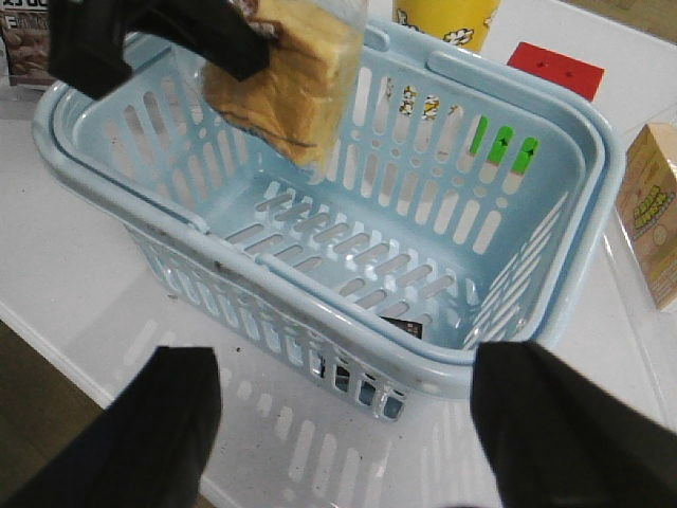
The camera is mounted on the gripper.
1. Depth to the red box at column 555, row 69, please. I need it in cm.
51.8 centimetres, roughly.
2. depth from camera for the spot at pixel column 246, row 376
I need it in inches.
I'd say 16.1 inches.
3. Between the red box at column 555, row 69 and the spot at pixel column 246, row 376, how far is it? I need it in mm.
Just about 412 millimetres.
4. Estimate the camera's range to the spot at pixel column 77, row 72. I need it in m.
0.217 metres from the camera.
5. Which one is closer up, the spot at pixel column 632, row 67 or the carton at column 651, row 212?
Should be the carton at column 651, row 212.
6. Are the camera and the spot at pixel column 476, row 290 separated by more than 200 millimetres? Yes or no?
Yes
